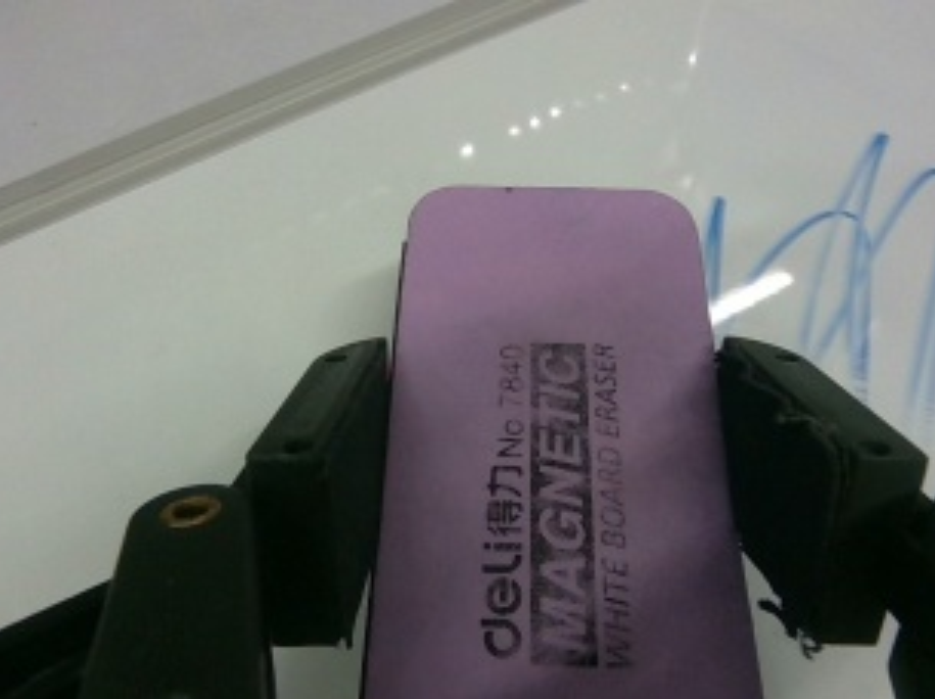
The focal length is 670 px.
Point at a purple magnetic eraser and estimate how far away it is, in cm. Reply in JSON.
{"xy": [559, 626], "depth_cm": 7.7}
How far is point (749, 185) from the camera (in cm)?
15.4
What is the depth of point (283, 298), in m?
0.15
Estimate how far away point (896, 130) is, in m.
0.16
